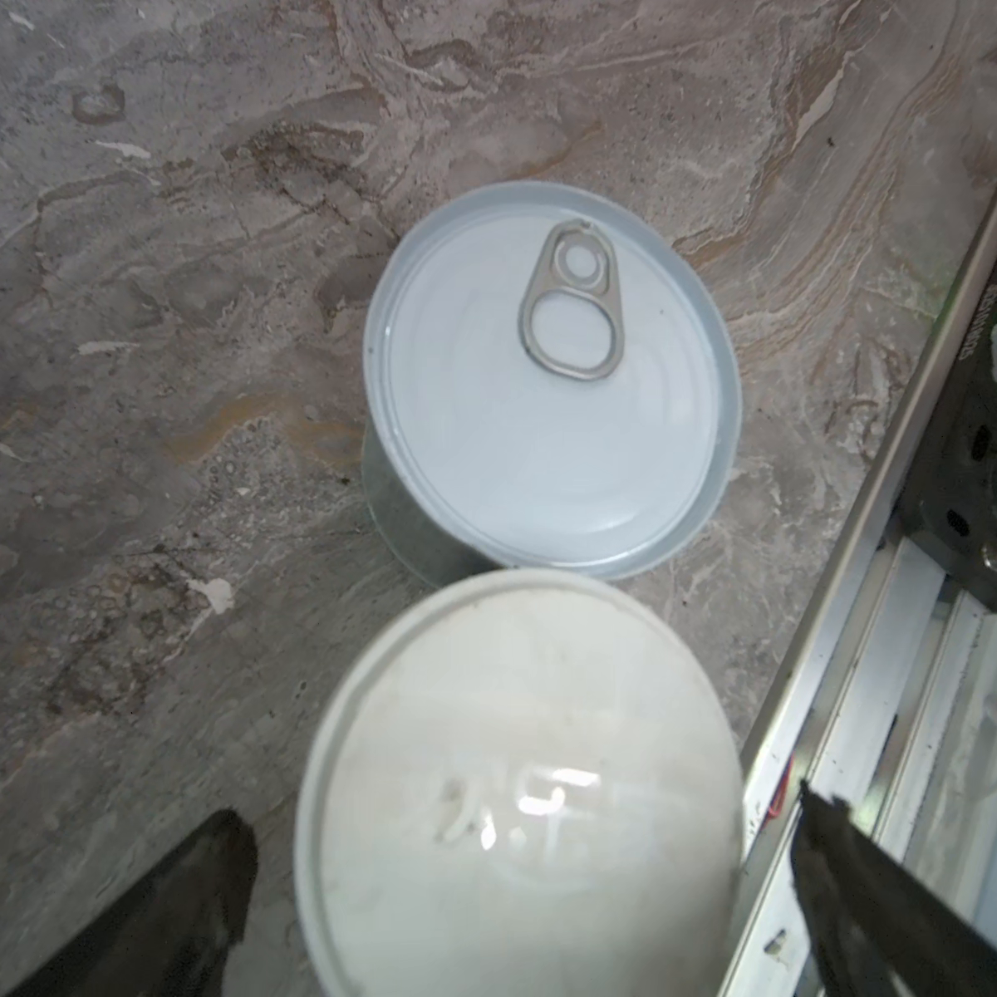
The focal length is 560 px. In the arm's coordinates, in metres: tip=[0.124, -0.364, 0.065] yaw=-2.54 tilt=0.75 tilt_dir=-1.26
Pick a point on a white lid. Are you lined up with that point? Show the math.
White lid: pixel (519, 839)
Where the gripper would land if lowered vertically: (512, 837)
Gap right in the image ~ -0.004 m
Gap up in the image ~ 0.004 m
Image right, in the arm's axes = (cos(yaw), sin(yaw)) = (cos(-2.54), sin(-2.54)) = (-0.824, -0.566)
Image up, in the arm's axes = (-sin(yaw), cos(yaw)) = (0.566, -0.824)
Move = gap right * image right + gap up * image up = -0.004 * (-0.824, -0.566) + 0.004 * (0.566, -0.824) = (0.006, -0.001) m
Target = tip + move = (0.124, -0.364) + (0.006, -0.001) = (0.130, -0.365) m
Distance to move = sqrt(0.006**2 + (-0.001)**2) = 0.006 m
Lined up (within 0.02 m)? 0.006 < 0.02, so yes
